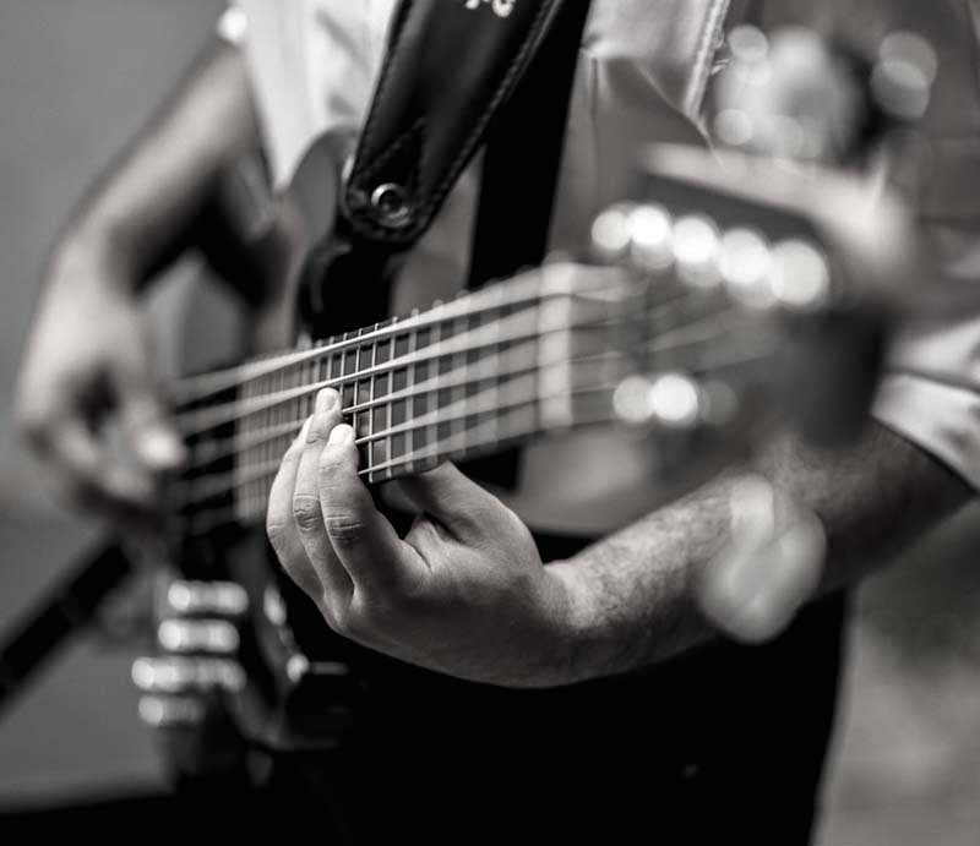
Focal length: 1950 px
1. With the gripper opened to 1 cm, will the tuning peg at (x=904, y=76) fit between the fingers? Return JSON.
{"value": false}
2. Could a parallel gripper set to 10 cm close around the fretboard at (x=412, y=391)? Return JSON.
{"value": true}
